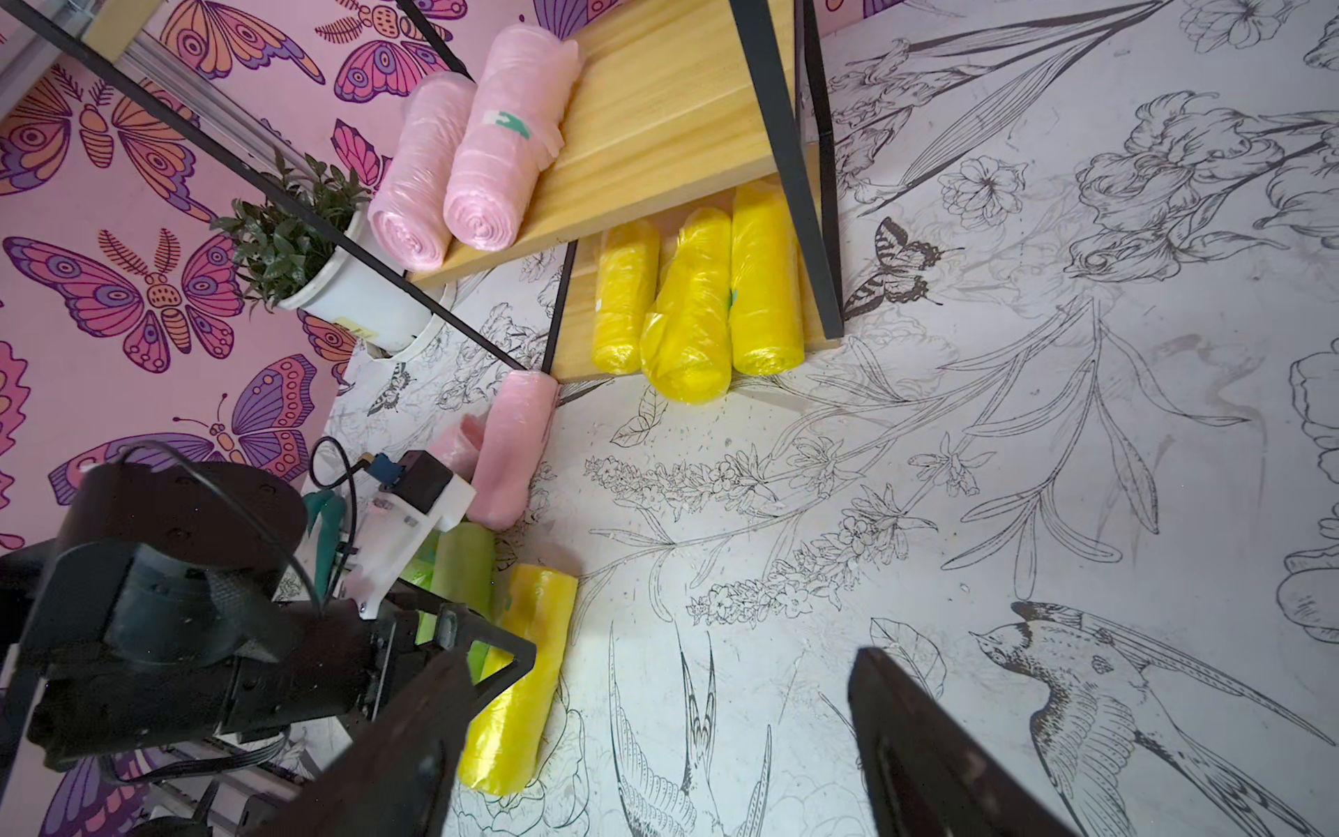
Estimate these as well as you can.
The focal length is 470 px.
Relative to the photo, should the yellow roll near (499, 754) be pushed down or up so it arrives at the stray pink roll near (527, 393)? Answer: Up
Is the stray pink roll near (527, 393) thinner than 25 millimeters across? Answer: No
